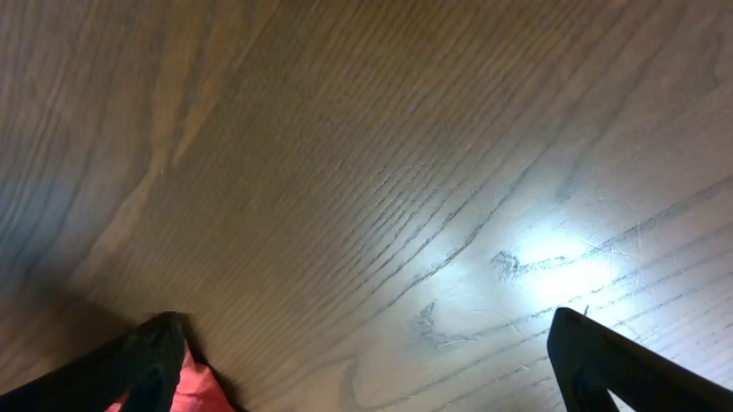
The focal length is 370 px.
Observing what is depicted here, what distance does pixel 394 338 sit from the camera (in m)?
0.26

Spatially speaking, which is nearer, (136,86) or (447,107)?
(447,107)

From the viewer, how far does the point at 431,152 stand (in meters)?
0.20

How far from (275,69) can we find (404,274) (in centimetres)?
14.2

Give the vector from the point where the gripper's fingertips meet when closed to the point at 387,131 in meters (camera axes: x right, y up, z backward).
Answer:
(0.013, 0.074, -0.105)

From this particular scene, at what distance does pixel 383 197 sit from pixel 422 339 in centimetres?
10.5

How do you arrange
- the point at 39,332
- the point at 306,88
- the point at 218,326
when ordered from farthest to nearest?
the point at 39,332
the point at 218,326
the point at 306,88

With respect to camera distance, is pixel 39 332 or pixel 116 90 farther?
pixel 39 332

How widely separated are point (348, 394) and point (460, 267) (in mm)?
142

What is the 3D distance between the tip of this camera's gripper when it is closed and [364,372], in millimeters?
198

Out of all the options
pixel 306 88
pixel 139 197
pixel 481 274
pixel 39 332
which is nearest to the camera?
pixel 306 88

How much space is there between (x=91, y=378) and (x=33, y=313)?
36.0 cm

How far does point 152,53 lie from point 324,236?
145 millimetres

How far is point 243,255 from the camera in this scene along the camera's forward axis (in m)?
0.25

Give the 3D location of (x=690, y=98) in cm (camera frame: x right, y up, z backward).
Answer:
(14.9, 4.8, -16.8)

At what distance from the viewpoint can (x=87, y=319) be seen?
312mm

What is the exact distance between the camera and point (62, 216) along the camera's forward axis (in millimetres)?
273

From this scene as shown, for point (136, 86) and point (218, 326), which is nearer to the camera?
point (136, 86)

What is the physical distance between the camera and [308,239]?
0.24m

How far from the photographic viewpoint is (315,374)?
283 mm

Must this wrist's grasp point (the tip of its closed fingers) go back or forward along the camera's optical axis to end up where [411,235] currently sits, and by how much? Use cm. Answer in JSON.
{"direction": "forward", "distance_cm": 12.7}

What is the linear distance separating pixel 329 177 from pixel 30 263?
27.2 centimetres

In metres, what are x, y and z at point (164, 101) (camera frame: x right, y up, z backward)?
(-0.118, 0.061, -0.219)

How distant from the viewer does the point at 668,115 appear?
0.564 feet

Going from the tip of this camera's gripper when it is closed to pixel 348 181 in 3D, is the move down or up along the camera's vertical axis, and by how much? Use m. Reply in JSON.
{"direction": "up", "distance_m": 0.048}

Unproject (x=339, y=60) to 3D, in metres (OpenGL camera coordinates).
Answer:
(-0.012, 0.074, -0.191)

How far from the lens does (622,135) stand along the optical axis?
7.05 inches
